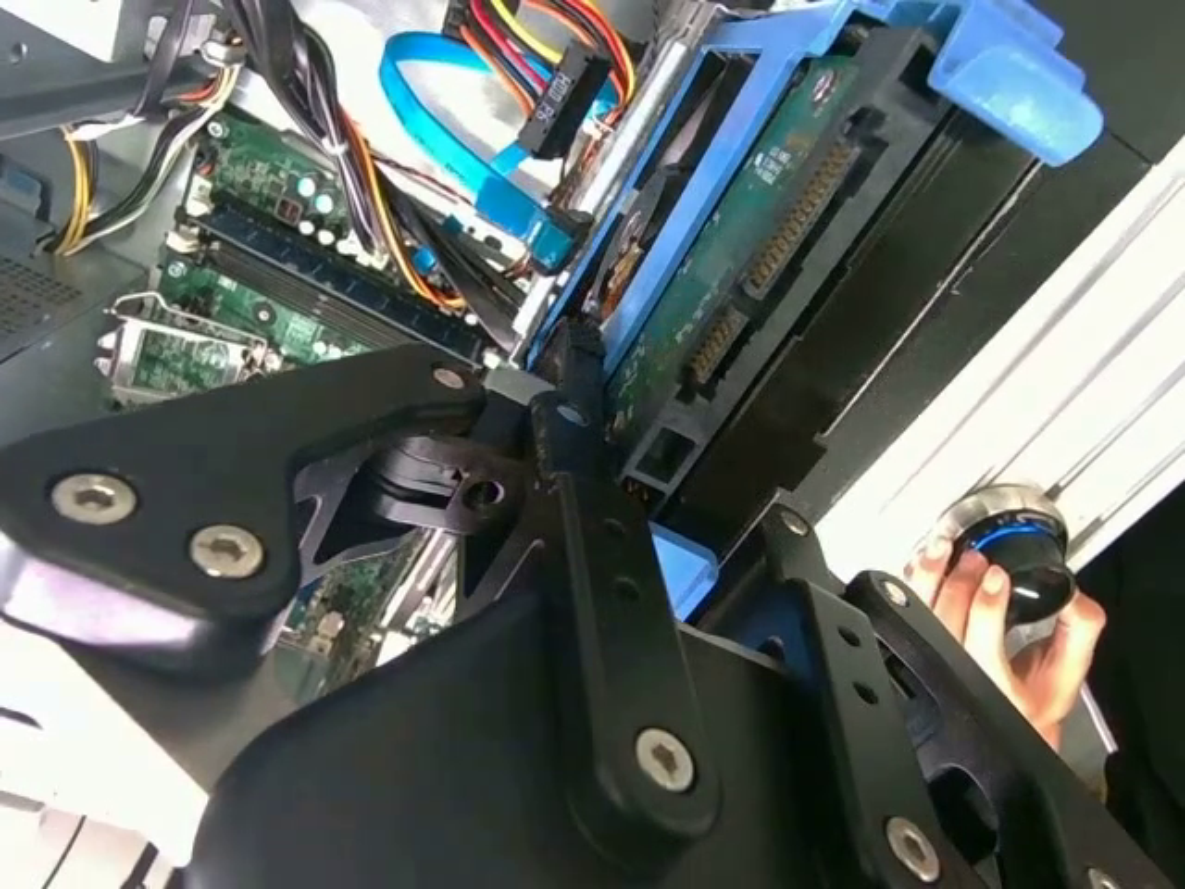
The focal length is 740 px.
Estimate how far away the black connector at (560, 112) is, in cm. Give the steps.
True size: about 2.4 cm
Edges: (537, 155), (595, 50)
Apparent size = sqrt((595 - 537)^2 + (155 - 50)^2) = 120 px
Depth = focal length * true size / apparent size = 740 * 2.4 / 120 = 14.8 cm
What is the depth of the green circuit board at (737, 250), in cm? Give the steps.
True size: about 6.7 cm
Edges: (622, 441), (852, 61)
Apparent size = sqrt((852 - 622)^2 + (441 - 61)^2) = 444 px
Depth = focal length * true size / apparent size = 740 * 6.7 / 444 = 11.2 cm
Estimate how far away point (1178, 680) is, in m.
0.584
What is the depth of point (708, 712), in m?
0.079
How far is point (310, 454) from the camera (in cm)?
8.1
